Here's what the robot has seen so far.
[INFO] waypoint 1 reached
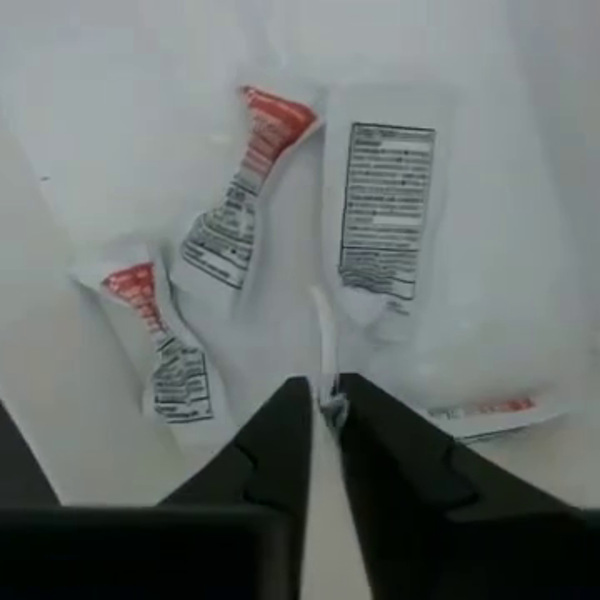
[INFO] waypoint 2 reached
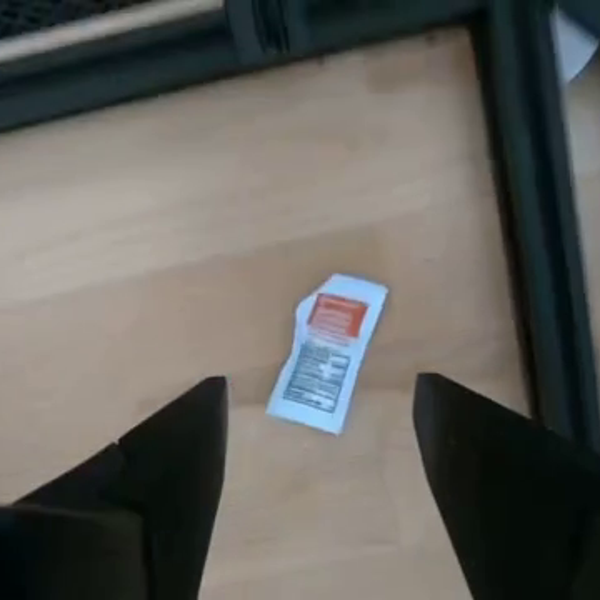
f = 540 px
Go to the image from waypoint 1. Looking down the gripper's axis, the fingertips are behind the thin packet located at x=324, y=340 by 38 millimeters.
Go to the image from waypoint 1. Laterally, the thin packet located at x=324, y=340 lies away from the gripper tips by 5 millimeters to the right.
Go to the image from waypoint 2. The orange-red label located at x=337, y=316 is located 104 millimeters from the end effector's fingertips.
